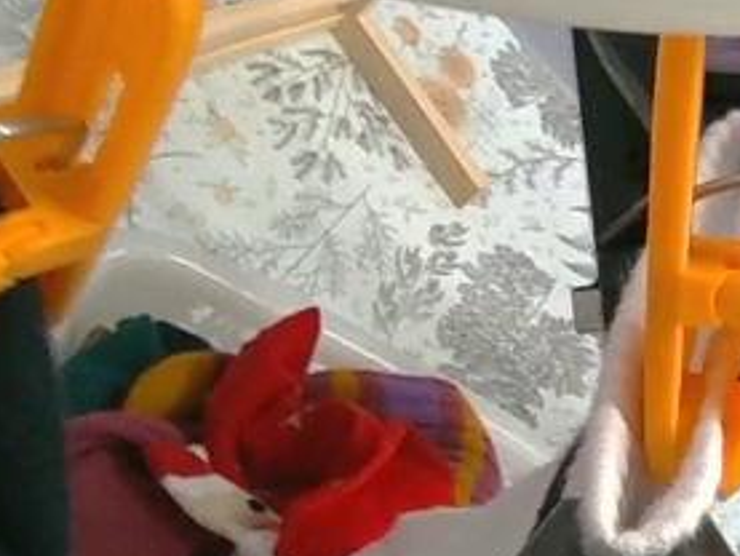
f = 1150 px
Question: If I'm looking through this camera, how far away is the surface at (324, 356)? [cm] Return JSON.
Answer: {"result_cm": 52.5}

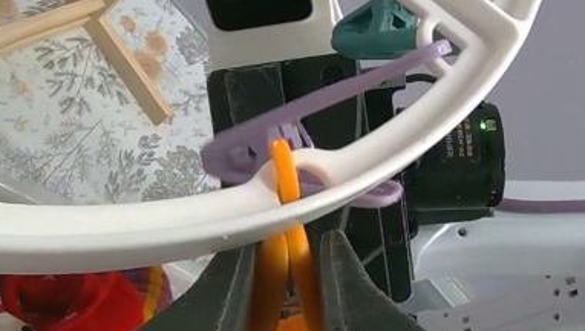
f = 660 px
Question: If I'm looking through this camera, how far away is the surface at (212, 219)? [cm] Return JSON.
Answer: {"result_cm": 11.3}

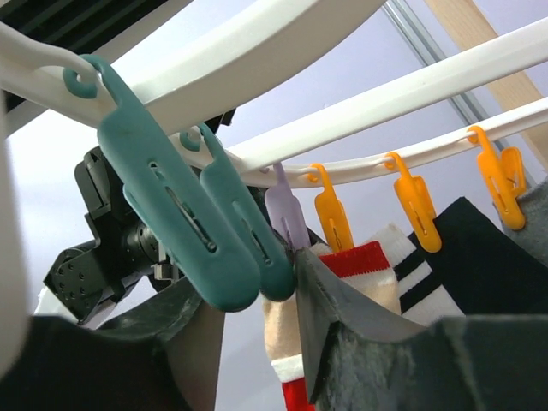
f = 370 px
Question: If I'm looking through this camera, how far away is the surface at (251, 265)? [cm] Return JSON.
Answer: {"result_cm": 10.2}

